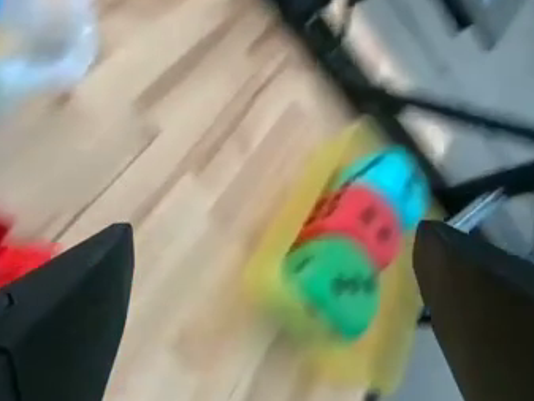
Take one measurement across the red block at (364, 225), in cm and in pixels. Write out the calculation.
True span: about 9.7 cm
Edges: (314, 211), (400, 235)
Span in the image = sqrt((400 - 314)^2 + (235 - 211)^2) = 89 px
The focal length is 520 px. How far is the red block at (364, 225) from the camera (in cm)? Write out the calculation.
Distance from the camera = focal length * true span / span in the image = 520 * 9.7 / 89 = 56.7 cm
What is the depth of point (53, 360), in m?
0.07
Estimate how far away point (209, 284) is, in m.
0.49
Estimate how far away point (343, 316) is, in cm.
47.1
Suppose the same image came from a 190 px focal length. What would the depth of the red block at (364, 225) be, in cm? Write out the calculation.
Distance from the camera = focal length * true span / span in the image = 190 * 9.7 / 89 = 20.7 cm
